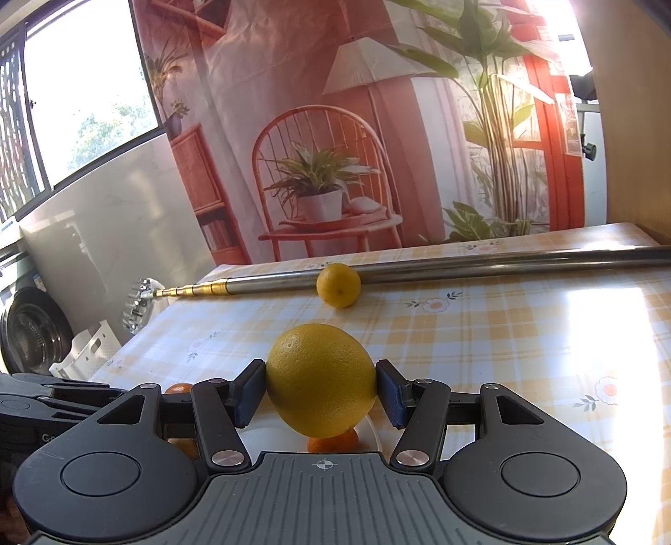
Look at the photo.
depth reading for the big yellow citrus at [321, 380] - 114 mm
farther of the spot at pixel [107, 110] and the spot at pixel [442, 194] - the spot at pixel [107, 110]
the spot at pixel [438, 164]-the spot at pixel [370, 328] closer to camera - the spot at pixel [370, 328]
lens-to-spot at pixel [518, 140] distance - 542 mm
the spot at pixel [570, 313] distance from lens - 246 mm
